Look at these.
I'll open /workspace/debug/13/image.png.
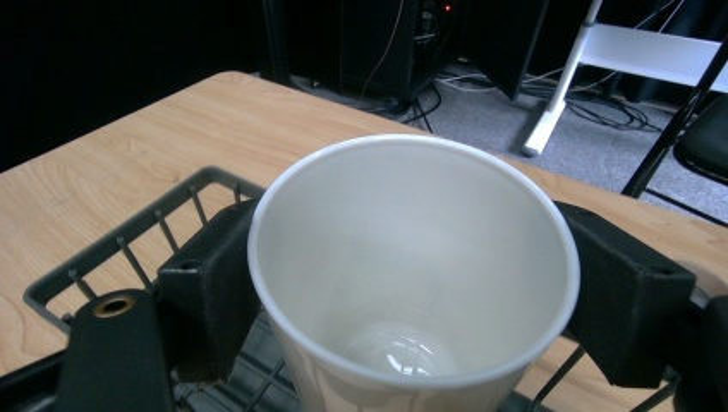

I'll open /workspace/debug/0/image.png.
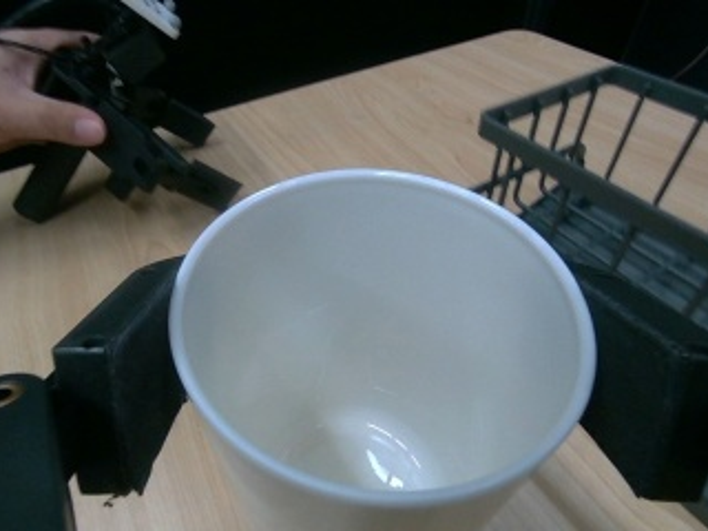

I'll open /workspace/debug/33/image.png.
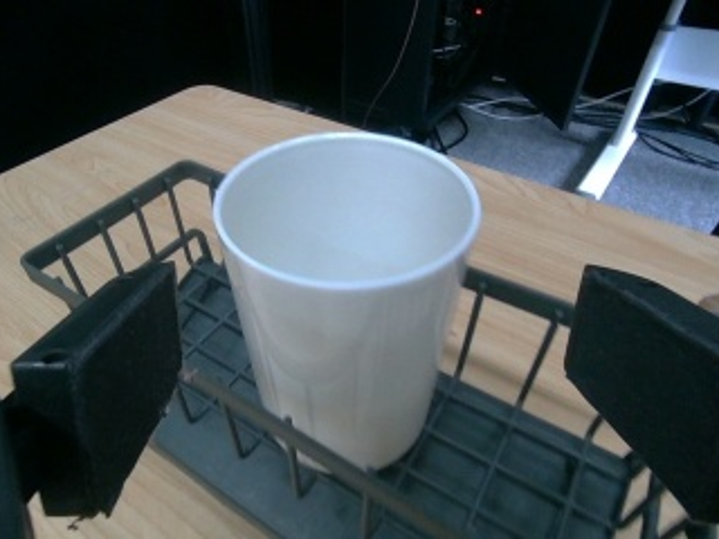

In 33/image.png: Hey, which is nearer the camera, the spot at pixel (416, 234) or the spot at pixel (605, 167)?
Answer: spot at pixel (416, 234)
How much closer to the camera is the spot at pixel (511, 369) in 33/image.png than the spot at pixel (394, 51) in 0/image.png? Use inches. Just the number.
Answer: 31.1
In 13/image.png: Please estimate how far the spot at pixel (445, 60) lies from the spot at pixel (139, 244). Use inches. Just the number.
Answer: 69.4
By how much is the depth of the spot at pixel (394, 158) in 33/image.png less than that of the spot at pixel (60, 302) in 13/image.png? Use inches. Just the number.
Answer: 3.3
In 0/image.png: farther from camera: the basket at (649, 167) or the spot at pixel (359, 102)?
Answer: spot at pixel (359, 102)
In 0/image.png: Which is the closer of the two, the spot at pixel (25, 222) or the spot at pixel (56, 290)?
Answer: spot at pixel (56, 290)
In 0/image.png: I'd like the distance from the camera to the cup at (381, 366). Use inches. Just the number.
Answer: 5.5
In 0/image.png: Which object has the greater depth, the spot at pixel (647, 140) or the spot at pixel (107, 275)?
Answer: spot at pixel (647, 140)
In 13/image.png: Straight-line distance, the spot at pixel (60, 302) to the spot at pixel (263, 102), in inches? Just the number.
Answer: 11.5
